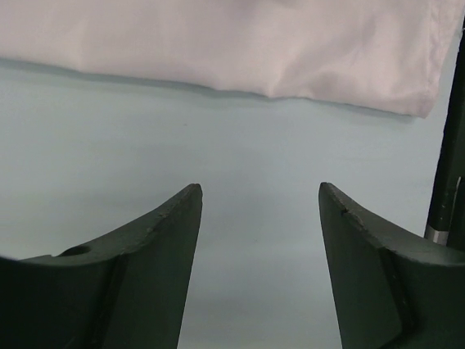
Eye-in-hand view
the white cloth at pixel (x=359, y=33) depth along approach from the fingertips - 9.6 cm
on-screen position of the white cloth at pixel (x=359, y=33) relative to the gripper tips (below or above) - Above
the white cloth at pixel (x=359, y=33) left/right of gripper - Right
